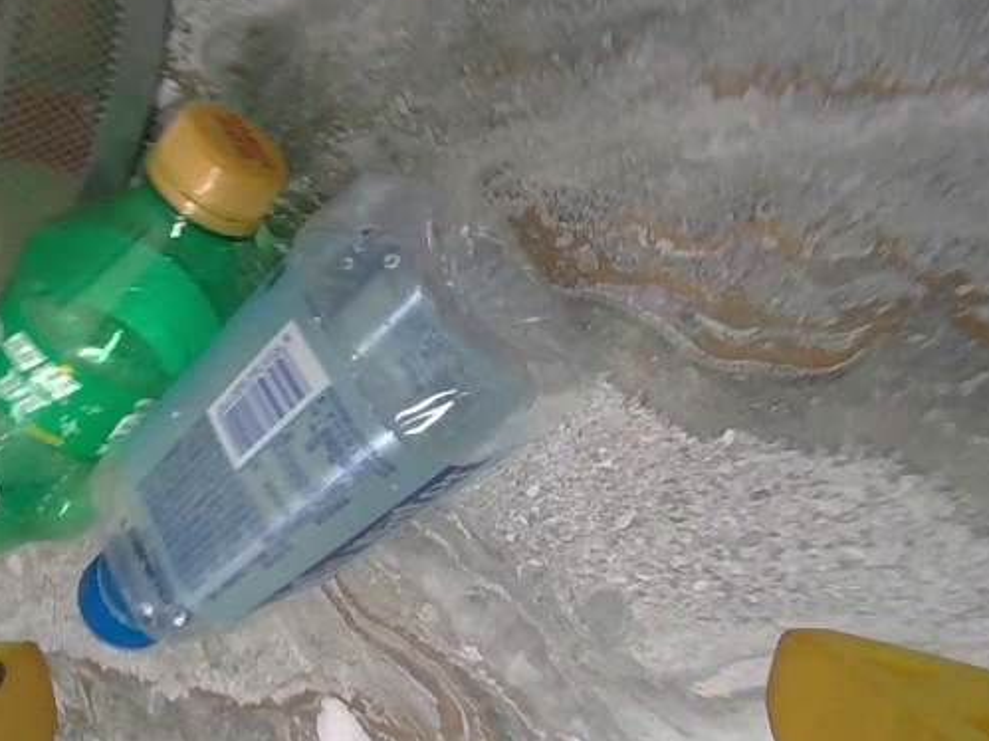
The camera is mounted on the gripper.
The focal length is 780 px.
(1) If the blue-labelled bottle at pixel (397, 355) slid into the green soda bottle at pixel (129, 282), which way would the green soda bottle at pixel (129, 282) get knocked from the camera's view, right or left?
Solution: Left.
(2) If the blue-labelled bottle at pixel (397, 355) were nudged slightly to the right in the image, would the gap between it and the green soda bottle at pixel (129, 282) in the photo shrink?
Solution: No.
